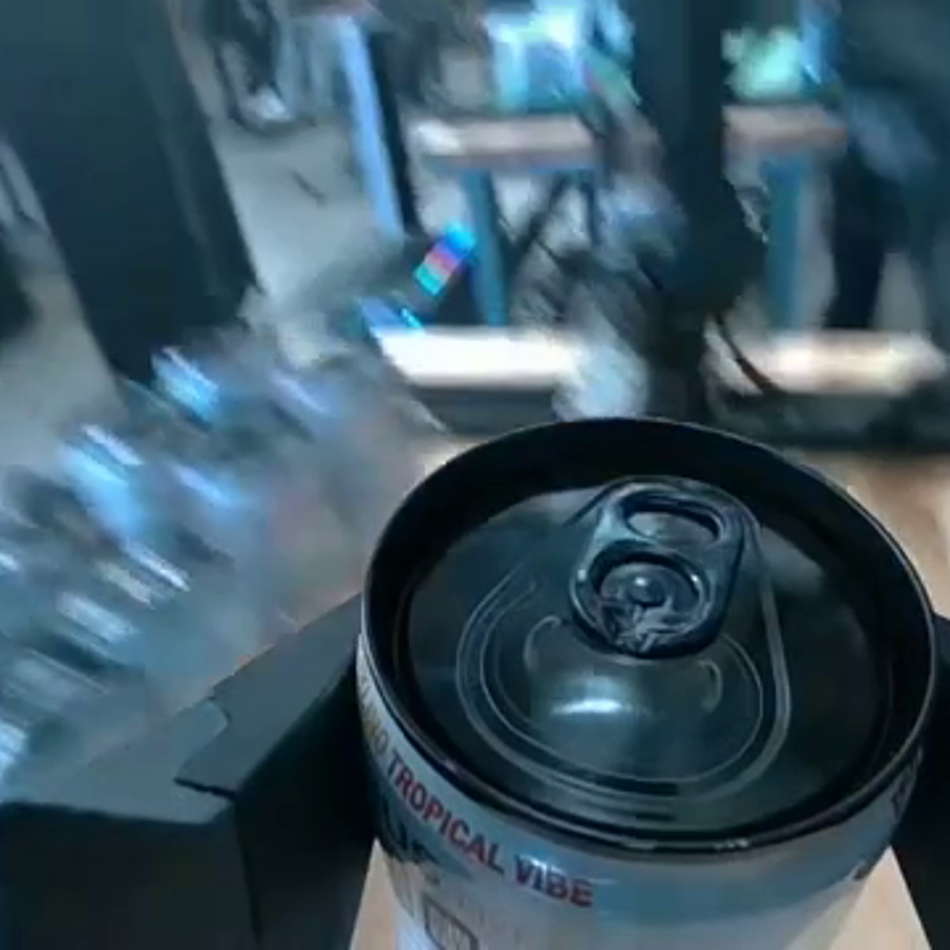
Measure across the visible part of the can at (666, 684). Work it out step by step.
True size: about 5.2 cm
Edge pixels: (357, 684), (932, 684)
Size in pixels = 932 - 357 = 575 px
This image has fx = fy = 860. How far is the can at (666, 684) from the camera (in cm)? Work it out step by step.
Distance from the camera = focal length * true size / size in pixels = 860 * 5.2 / 575 = 7.8 cm
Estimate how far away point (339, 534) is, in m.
0.40
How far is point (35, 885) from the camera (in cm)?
4.1
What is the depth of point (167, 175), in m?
2.61
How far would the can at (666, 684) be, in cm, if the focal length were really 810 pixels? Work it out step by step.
Distance from the camera = focal length * true size / size in pixels = 810 * 5.2 / 575 = 7.3 cm
